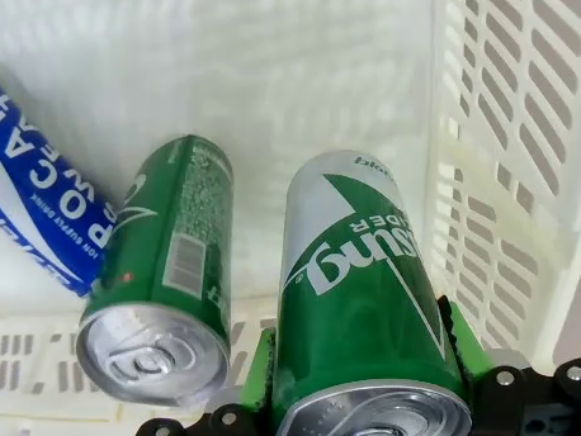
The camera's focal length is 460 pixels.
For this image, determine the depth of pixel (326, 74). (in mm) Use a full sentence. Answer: Relative to the camera, pixel (326, 74) sits at a depth of 226 mm.
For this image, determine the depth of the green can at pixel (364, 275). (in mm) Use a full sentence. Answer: Relative to the camera, the green can at pixel (364, 275) sits at a depth of 122 mm.
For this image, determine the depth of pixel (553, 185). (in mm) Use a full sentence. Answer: Relative to the camera, pixel (553, 185) sits at a depth of 134 mm.
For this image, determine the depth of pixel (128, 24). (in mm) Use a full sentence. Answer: Relative to the camera, pixel (128, 24) sits at a depth of 207 mm.
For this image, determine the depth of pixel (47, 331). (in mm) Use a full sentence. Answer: Relative to the camera, pixel (47, 331) sits at a depth of 289 mm.
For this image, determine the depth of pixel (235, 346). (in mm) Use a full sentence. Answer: Relative to the camera, pixel (235, 346) sits at a depth of 276 mm.
